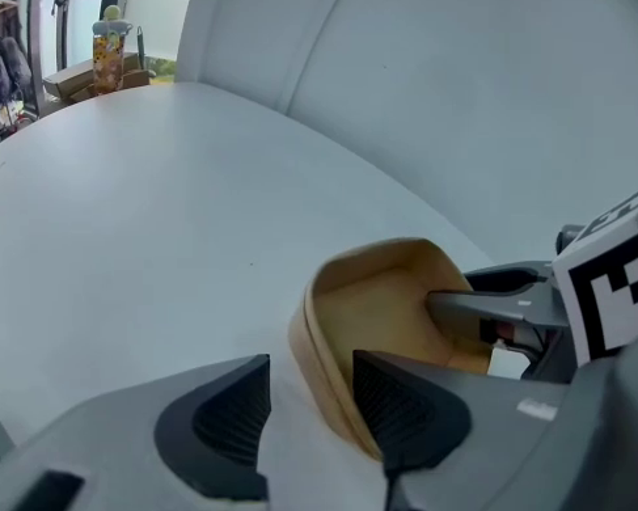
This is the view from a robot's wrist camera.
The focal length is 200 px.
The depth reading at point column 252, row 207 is 19.7 centimetres.
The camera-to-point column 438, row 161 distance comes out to 44.7 centimetres.
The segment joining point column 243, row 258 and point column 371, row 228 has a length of 18.2 centimetres.
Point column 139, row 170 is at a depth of 15.8 centimetres.
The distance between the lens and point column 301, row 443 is 10.1 centimetres.
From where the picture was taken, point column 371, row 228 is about 27.2 centimetres away.
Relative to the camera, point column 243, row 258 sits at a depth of 16.0 centimetres.
